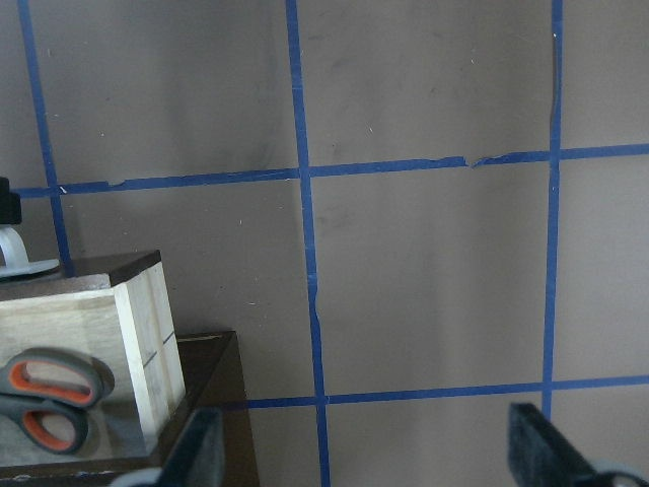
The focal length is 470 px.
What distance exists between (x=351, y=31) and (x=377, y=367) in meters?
0.330

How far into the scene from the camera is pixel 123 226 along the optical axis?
1.525ft

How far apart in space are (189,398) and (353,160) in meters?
0.254

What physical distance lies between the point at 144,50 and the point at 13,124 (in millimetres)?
146

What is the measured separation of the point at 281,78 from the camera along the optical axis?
1.430ft

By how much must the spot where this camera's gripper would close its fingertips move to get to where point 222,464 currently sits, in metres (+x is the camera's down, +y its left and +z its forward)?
(0.010, 0.044, -0.014)

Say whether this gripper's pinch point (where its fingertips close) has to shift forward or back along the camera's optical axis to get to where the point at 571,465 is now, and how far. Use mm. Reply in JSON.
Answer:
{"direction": "back", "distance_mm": 51}

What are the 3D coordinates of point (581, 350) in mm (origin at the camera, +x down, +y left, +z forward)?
(109, -266, 488)

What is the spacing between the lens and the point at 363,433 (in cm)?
51.0

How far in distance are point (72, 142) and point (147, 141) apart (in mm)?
72

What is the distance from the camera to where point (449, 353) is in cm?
49.0

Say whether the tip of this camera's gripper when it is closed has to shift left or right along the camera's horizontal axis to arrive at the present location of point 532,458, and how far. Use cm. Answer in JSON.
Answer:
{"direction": "right", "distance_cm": 4.4}

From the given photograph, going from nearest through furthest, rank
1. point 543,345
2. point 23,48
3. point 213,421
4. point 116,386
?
point 213,421
point 116,386
point 23,48
point 543,345

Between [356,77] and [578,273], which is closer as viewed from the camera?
[356,77]

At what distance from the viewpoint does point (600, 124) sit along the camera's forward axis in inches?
17.41

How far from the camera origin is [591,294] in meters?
0.476

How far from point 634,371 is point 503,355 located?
14.1 cm

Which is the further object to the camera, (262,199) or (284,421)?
(284,421)

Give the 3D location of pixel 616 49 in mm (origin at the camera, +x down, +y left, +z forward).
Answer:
(-180, -266, 429)

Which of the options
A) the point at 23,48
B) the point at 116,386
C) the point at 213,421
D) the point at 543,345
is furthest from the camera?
the point at 543,345

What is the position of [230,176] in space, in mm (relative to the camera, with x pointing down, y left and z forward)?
(-67, 92, 454)

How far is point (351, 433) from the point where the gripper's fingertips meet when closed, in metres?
0.379

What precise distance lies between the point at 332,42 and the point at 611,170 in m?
0.293

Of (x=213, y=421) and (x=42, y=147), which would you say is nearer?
(x=213, y=421)

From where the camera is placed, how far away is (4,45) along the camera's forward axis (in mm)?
431

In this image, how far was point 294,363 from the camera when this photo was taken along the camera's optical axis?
1.619 ft

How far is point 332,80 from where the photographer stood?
43.6cm
